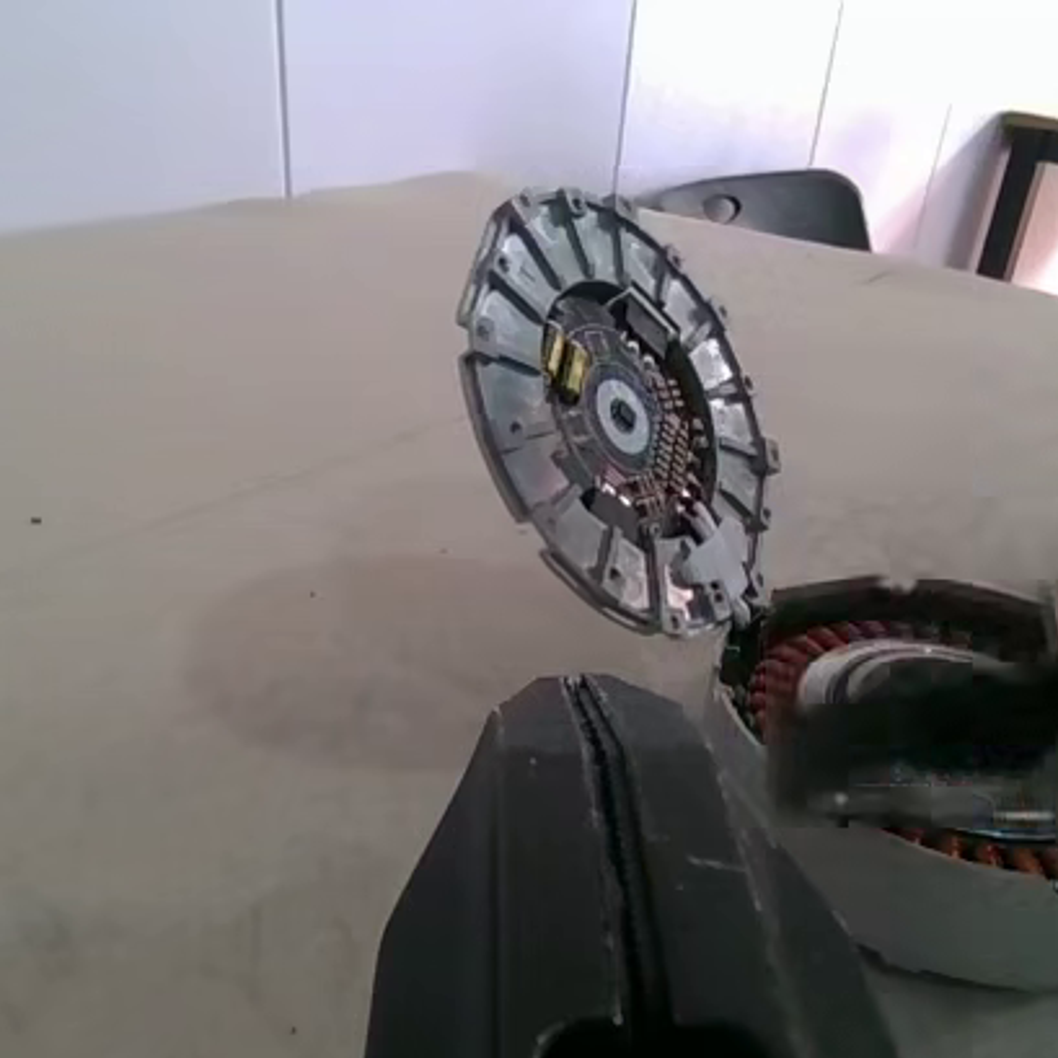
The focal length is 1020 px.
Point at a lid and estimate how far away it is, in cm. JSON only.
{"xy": [622, 441], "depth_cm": 19.1}
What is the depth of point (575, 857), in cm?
6.6
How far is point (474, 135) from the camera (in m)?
0.792
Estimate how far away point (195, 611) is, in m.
0.250
